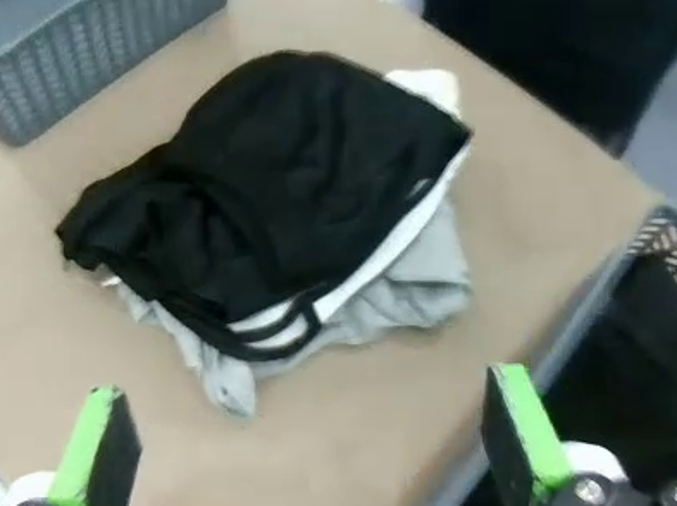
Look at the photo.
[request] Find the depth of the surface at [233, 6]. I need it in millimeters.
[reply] Roughly 625mm.
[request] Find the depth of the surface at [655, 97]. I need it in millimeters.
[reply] Roughly 1857mm.
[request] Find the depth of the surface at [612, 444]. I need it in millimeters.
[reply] Roughly 350mm.
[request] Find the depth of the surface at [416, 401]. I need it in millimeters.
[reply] Roughly 473mm.
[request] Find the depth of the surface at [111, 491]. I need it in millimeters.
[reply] Roughly 112mm.
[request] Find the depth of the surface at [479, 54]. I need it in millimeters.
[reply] Roughly 771mm.
